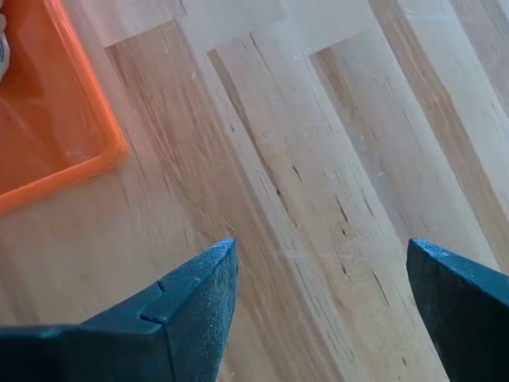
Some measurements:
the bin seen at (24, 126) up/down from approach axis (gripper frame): 2.8 centimeters up
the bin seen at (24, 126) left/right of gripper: left
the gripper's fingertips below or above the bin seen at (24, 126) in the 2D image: below
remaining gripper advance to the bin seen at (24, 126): 6.4 centimeters
